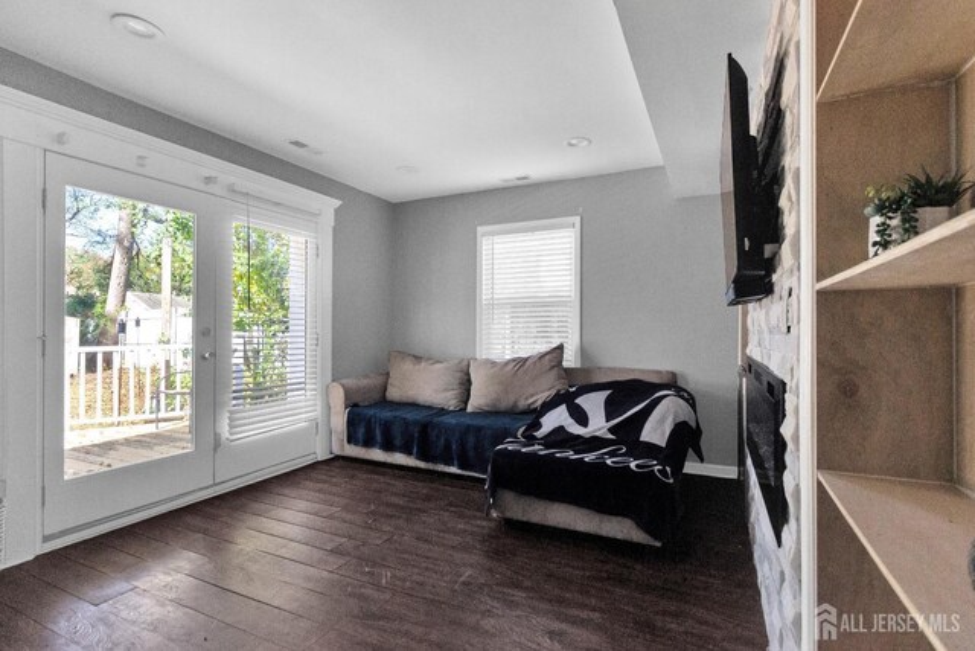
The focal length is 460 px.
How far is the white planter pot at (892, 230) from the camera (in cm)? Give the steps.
Edge pixels: (873, 216), (873, 257)
Real size ≈ 6.9 cm
Apparent size = 257 - 216 = 41 px
Depth = focal length * real size / apparent size = 460 * 6.9 / 41 = 77.4 cm
